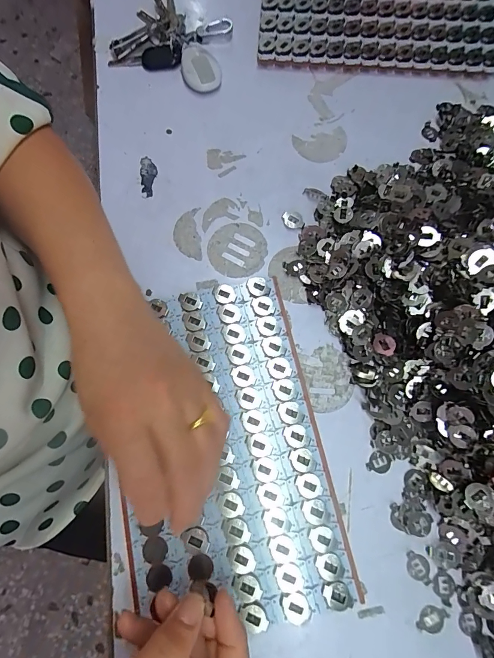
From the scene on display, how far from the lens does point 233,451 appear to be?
0.914 feet

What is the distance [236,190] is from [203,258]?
77 mm

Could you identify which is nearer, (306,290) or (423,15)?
(306,290)

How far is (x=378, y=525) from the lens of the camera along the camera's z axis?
0.271 m

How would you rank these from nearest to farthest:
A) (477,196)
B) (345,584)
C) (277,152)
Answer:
(345,584), (477,196), (277,152)

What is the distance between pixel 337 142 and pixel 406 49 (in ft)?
0.409

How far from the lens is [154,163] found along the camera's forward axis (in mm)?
349

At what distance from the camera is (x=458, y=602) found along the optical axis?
260mm

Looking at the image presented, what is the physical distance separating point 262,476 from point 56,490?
210 millimetres

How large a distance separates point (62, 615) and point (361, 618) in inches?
38.65

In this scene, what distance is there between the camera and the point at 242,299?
0.310 metres

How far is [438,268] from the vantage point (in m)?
0.286

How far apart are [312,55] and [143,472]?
1.398 feet

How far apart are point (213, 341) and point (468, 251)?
0.210 meters

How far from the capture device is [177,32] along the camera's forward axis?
378 millimetres

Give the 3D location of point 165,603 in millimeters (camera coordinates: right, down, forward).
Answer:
(-50, 167, 218)

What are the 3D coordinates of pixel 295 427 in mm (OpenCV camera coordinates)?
(37, 76, 281)

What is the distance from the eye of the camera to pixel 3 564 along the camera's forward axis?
918 mm

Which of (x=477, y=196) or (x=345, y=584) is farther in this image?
(x=477, y=196)

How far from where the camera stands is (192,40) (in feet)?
1.269

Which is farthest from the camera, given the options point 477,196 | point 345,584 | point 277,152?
point 277,152

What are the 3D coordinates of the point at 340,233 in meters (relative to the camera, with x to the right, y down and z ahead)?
(0.082, -0.084, 0.317)
